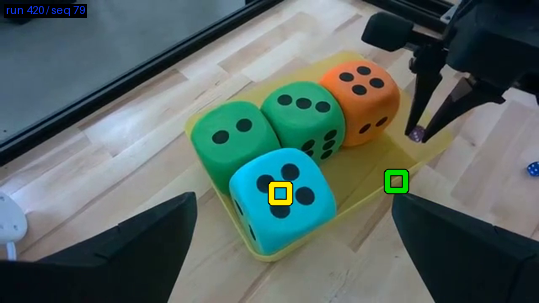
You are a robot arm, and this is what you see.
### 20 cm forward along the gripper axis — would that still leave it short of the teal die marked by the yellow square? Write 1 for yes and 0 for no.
0

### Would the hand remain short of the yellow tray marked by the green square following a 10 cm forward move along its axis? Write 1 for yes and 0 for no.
1

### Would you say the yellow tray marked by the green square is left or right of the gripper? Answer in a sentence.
Relative to my fingers, the yellow tray marked by the green square is on my right.

